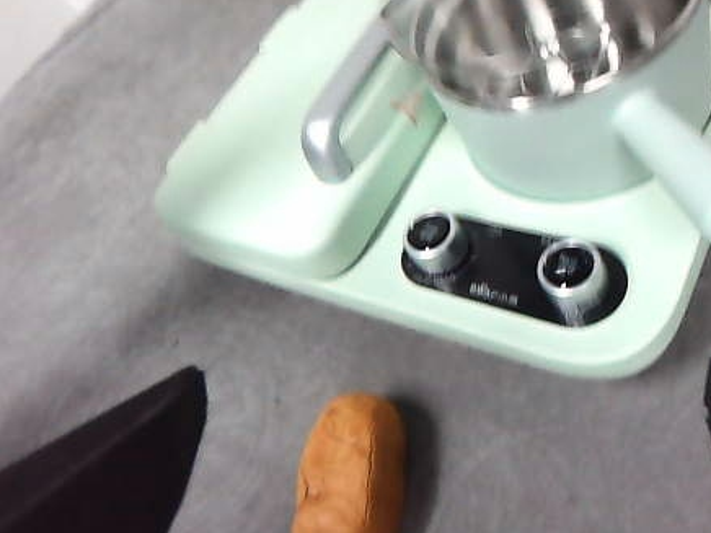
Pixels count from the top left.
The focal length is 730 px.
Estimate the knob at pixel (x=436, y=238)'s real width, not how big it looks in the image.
0.037 m
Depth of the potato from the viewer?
0.376 m
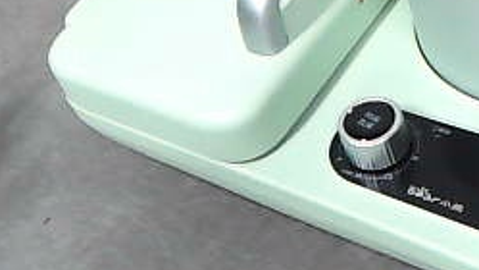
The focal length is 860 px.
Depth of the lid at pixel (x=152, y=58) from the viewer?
0.482 m
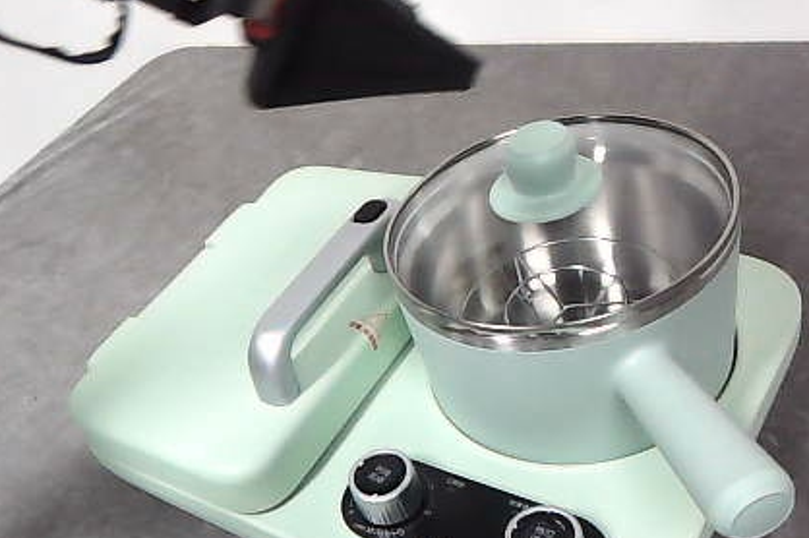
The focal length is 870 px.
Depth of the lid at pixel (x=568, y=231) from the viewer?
0.397 m
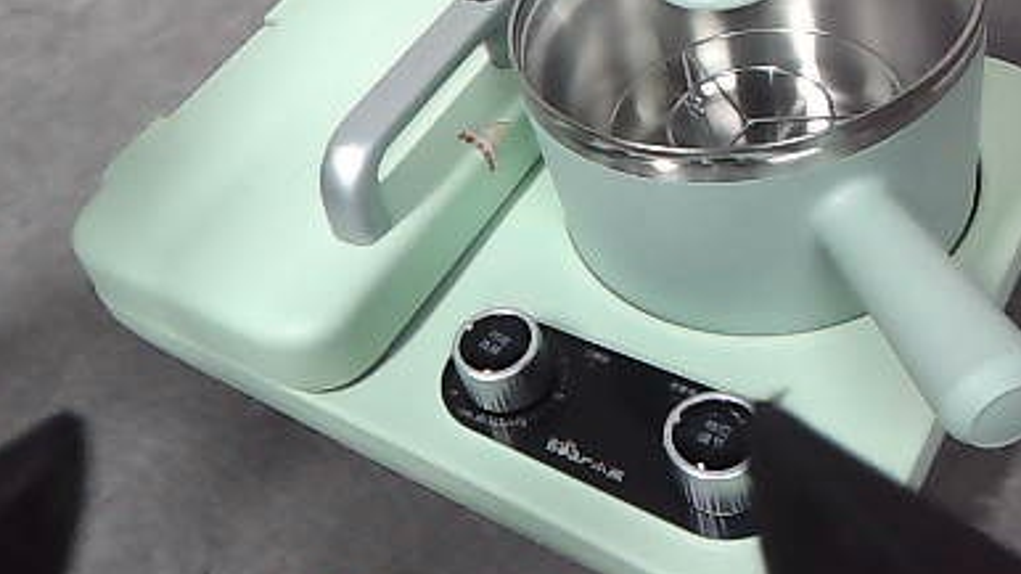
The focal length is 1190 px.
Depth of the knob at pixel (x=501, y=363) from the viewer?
0.415 m
